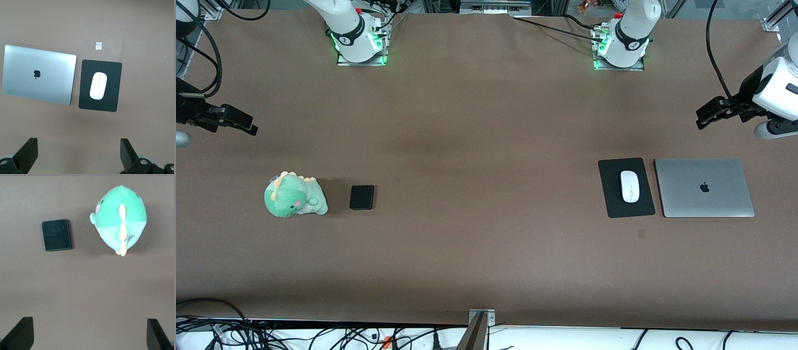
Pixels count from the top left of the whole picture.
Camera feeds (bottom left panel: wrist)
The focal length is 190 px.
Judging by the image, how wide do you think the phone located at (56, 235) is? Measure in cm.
7.8cm
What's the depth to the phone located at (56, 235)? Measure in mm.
539mm
